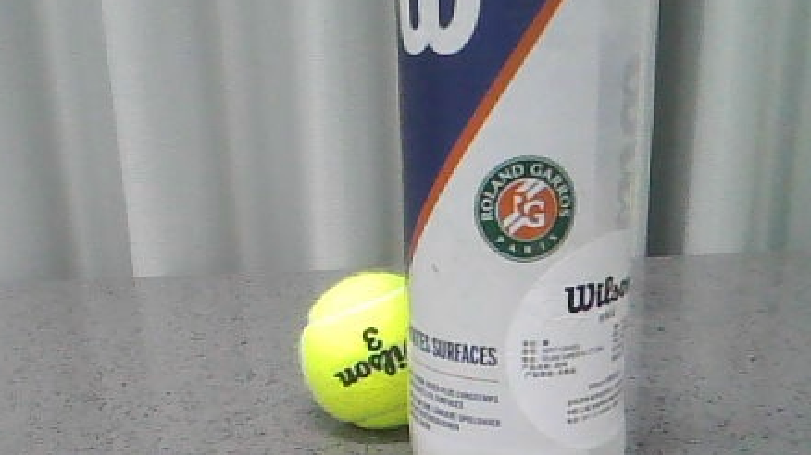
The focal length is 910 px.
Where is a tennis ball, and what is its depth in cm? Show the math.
Pixel: (352, 356)
Opposite edges: (354, 274), (354, 422)
Span in the image = 422 - 274 = 148 px
True span ≈ 6.4 cm
Distance from the camera = focal length · true span / span in the image = 910 · 6.4 / 148 = 39.4 cm
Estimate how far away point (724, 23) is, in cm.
60.7
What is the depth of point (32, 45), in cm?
65.1
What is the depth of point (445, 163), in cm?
26.7
